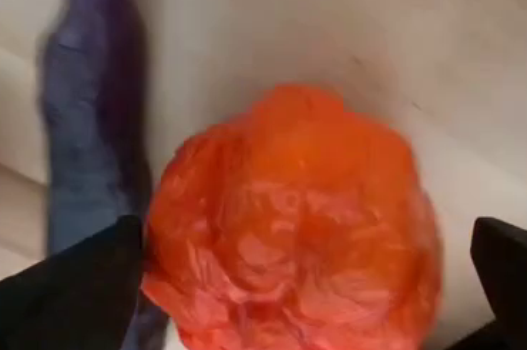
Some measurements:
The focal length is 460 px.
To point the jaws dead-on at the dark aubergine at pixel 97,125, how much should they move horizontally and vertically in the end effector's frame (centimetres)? It's 5.5 centimetres left and 2.2 centimetres up in the gripper's frame.
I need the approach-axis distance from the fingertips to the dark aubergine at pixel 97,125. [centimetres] 1.7 centimetres ahead.
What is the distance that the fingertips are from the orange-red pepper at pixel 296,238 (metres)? approx 0.019 metres
